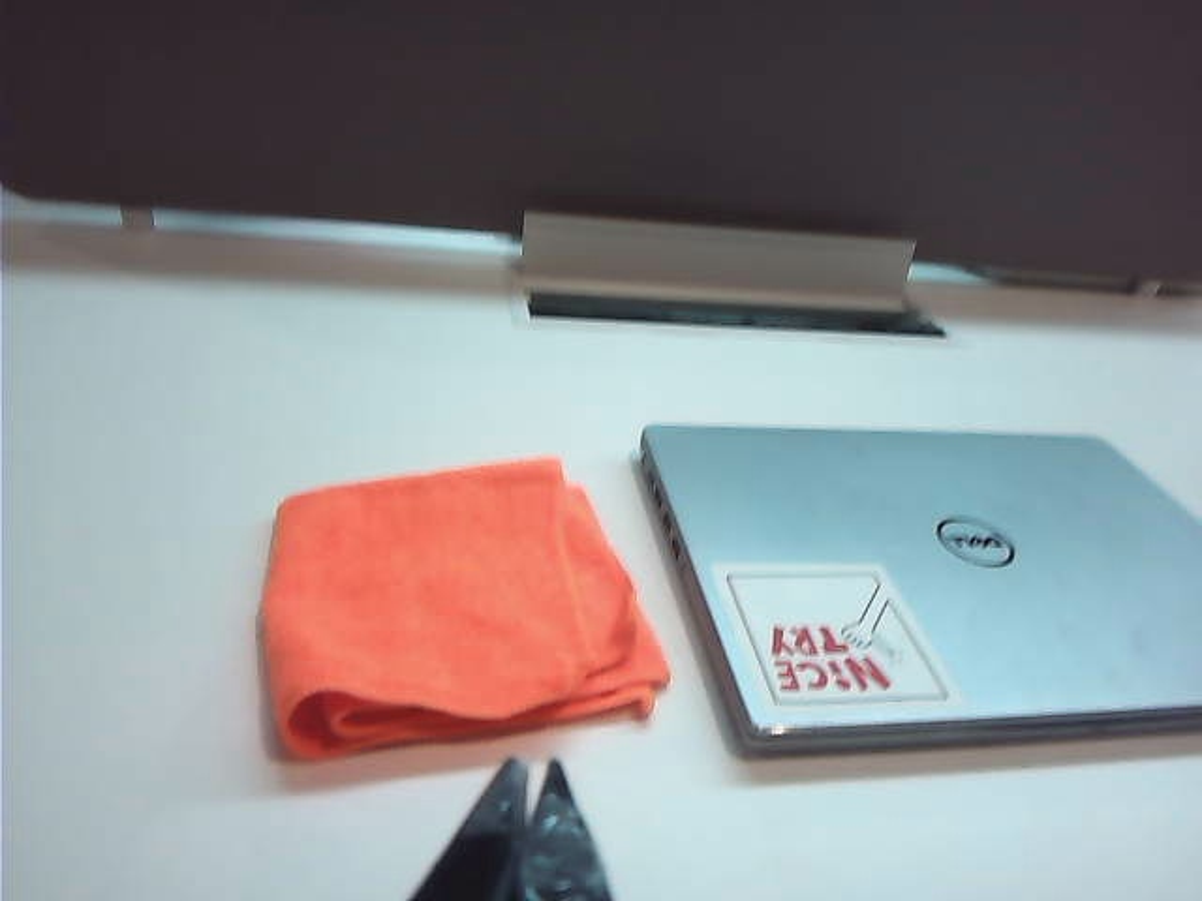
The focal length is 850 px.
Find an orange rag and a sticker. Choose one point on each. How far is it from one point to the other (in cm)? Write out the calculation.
Orange rag: pixel (457, 601), depth ≈ 37.8 cm
Sticker: pixel (832, 629), depth ≈ 38.3 cm
Gap across the image ≈ 16.8 cm
Depth gap = 38.3 - 37.8 = 0.5 cm
Straight-line distance = √(gap across the image² + depth gap²) = √(16.8² + 0.5²) = 16.8 cm
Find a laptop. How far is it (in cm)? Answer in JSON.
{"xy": [898, 590], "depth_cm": 41.3}
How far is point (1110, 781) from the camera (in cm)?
35.8
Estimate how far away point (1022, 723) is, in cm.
35.7
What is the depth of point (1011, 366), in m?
0.729
